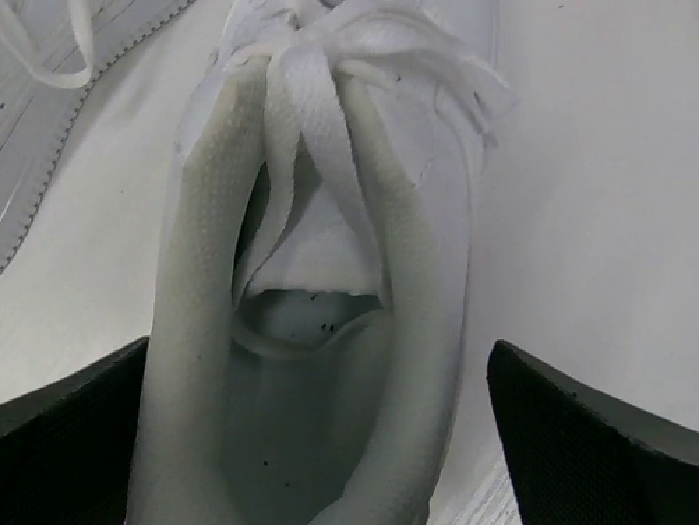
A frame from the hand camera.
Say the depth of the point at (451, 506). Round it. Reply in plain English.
From the viewpoint of this photo, the point at (451, 506) is 8 inches away.
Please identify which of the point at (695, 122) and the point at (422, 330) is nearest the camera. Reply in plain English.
Weighing the point at (695, 122) against the point at (422, 330) for camera distance, the nearer is the point at (422, 330).
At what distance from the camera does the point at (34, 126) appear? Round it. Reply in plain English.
From the look of it, the point at (34, 126) is 8 inches from the camera.
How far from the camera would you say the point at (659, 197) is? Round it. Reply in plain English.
Looking through the camera, the point at (659, 197) is about 8 inches away.
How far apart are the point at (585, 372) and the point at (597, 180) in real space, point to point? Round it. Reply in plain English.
The point at (597, 180) lies at a distance from the point at (585, 372) of about 3 inches.
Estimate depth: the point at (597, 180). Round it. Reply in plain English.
The photo places the point at (597, 180) at a depth of 8 inches.
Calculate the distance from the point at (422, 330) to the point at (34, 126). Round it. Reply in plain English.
Measured point to point, the point at (422, 330) and the point at (34, 126) are 7 inches apart.
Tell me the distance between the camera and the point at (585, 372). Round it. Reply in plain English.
The distance from the camera to the point at (585, 372) is 8 inches.
